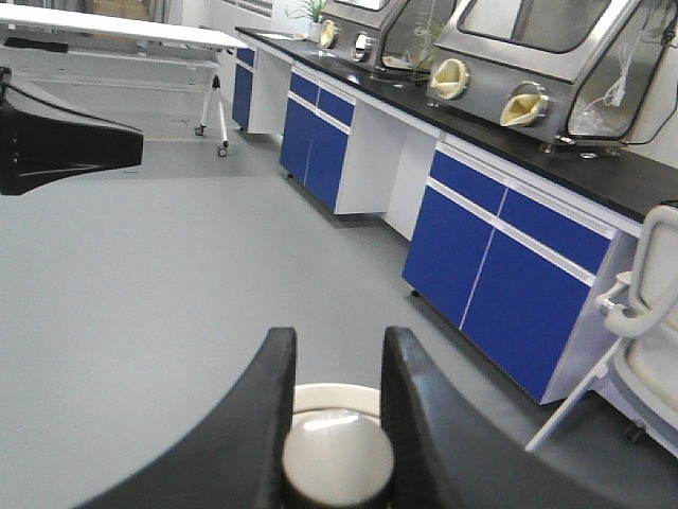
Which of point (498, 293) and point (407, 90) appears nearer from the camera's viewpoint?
point (498, 293)

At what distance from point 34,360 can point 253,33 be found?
8.852 ft

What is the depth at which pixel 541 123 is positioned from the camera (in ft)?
5.745

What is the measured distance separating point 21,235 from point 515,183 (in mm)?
1901

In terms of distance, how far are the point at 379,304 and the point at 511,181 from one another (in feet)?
2.467

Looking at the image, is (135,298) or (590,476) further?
(135,298)

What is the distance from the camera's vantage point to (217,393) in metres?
1.523

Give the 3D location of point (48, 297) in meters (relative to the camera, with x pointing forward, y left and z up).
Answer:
(1.802, 0.981, -0.204)

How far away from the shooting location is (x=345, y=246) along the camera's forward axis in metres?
2.576

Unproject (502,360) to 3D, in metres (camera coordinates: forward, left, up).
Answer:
(1.758, -0.555, -0.410)

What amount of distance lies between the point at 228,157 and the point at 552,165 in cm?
234.4

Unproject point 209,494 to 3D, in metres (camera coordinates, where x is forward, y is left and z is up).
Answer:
(0.065, 0.016, -0.032)

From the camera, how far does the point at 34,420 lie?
133.6 centimetres

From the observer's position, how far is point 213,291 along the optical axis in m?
2.013

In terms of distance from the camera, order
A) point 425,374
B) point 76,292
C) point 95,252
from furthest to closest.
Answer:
point 95,252, point 76,292, point 425,374

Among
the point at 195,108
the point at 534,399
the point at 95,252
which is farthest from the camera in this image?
the point at 195,108

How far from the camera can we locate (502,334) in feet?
5.726

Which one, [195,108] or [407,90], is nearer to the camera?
[407,90]

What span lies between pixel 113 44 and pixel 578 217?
9.024 ft

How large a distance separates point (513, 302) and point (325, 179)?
1.358 meters

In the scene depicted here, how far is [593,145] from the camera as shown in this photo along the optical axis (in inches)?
71.87

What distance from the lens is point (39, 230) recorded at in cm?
219.4

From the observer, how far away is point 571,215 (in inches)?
58.63
